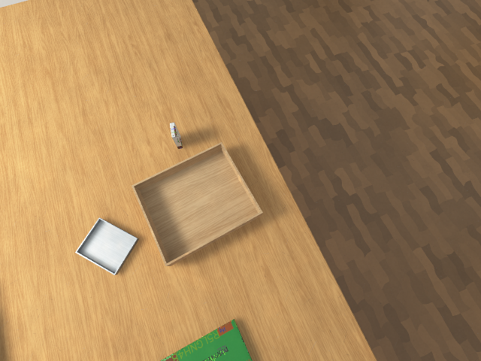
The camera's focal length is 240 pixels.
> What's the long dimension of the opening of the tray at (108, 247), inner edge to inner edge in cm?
approx. 8.3 centimetres
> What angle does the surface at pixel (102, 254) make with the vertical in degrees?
approx. 90 degrees
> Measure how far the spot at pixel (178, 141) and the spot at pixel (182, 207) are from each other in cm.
approx. 13.3 centimetres
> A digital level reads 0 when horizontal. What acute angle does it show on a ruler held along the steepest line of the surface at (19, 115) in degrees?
approx. 0 degrees
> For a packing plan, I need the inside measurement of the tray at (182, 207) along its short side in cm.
approx. 15.6 centimetres
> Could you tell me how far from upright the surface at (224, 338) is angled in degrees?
approx. 90 degrees
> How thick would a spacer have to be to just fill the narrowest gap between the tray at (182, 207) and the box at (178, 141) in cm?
approx. 4.2 centimetres
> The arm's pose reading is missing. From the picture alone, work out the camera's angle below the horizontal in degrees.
approx. 71 degrees
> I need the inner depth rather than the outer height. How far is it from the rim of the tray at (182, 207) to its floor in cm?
approx. 2.8 centimetres
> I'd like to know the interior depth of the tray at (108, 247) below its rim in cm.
approx. 0.8 centimetres
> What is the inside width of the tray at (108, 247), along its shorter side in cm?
approx. 6.7 centimetres
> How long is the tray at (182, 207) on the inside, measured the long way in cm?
approx. 18.3 centimetres
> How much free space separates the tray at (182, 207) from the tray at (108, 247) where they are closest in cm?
approx. 3.2 centimetres
